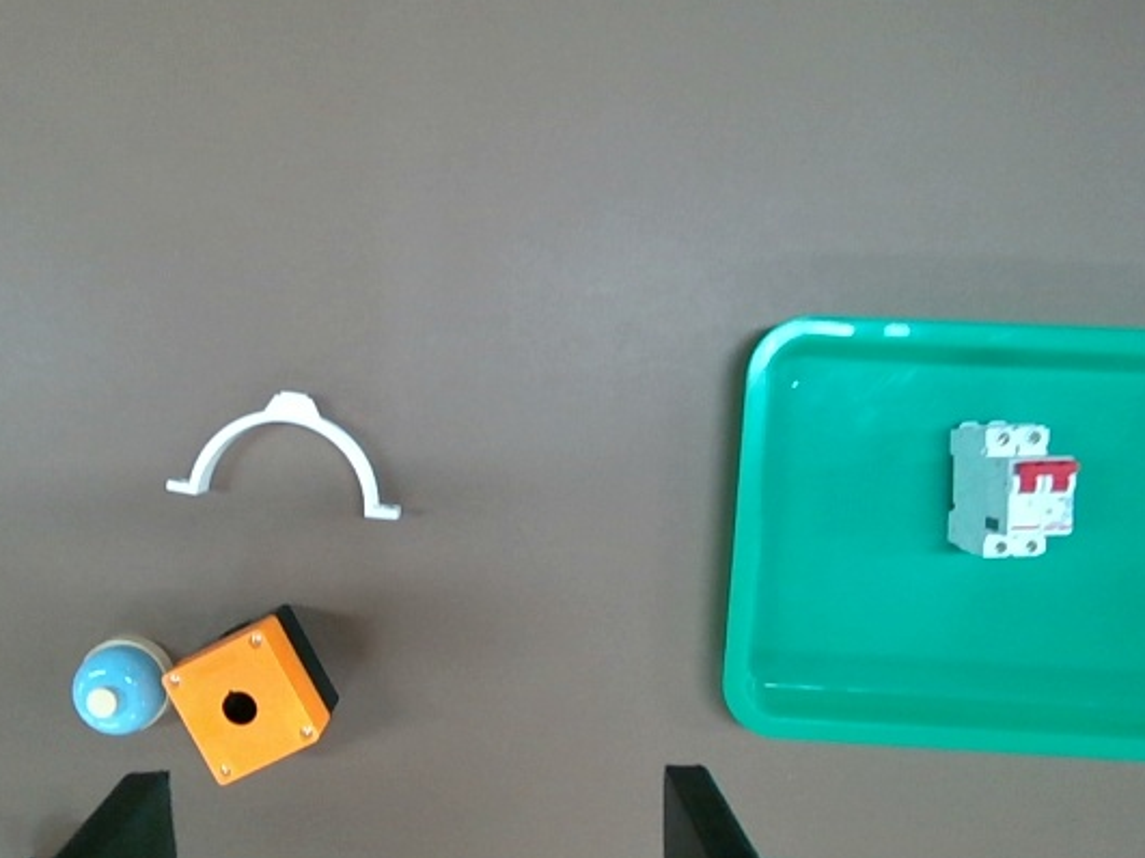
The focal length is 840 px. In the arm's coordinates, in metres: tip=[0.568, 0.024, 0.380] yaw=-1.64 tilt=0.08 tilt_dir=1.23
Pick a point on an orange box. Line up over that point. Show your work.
Orange box: at (255, 697)
Spot straight below the gripper: (494, 514)
Gap right in the picture: about -0.143 m
Gap up in the picture: about -0.102 m
Picture right, in the arm's axes = (cos(yaw), sin(yaw)) = (cos(-1.64), sin(-1.64)) = (-0.069, -0.998)
Picture up, in the arm's axes = (-sin(yaw), cos(yaw)) = (0.998, -0.069)
Move = gap right * picture right + gap up * picture up = -0.143 * (-0.069, -0.998) + (-0.102) * (0.998, -0.069) = (-0.092, 0.150) m
Target = tip + move = (0.568, 0.024) + (-0.092, 0.150) = (0.476, 0.174) m
Distance to move = sqrt((-0.092)^2 + 0.150^2) = 0.176 m
Already lined up (within 0.02 m)? 0.176 >= 0.02, so no
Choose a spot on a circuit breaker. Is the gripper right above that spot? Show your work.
Circuit breaker: at (1012, 488)
Spot straight below the gripper: (494, 514)
Gap right in the picture: about 0.290 m
Gap up in the picture: about 0.022 m
Picture right, in the arm's axes = (cos(yaw), sin(yaw)) = (cos(-1.64), sin(-1.64)) = (-0.069, -0.998)
Picture up, in the arm's axes = (-sin(yaw), cos(yaw)) = (0.998, -0.069)
Move = gap right * picture right + gap up * picture up = 0.290 * (-0.069, -0.998) + 0.022 * (0.998, -0.069) = (0.002, -0.291) m
Target = tip + move = (0.568, 0.024) + (0.002, -0.291) = (0.570, -0.267) m
Distance to move = sqrt(0.002^2 + (-0.291)^2) = 0.291 m
Lined up (within 0.02 m)? 0.291 >= 0.02, so no
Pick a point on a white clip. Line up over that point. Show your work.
White clip: at (292, 406)
Spot straight below the gripper: (494, 514)
Gap right in the picture: about -0.127 m
Gap up in the picture: about 0.072 m
Picture right, in the arm's axes = (cos(yaw), sin(yaw)) = (cos(-1.64), sin(-1.64)) = (-0.069, -0.998)
Picture up, in the arm's axes = (-sin(yaw), cos(yaw)) = (0.998, -0.069)
Move = gap right * picture right + gap up * picture up = -0.127 * (-0.069, -0.998) + 0.072 * (0.998, -0.069) = (0.081, 0.122) m
Target = tip + move = (0.568, 0.024) + (0.081, 0.122) = (0.649, 0.146) m
Distance to move = sqrt(0.081^2 + 0.122^2) = 0.146 m
Already lined up (within 0.02 m)? 0.146 >= 0.02, so no
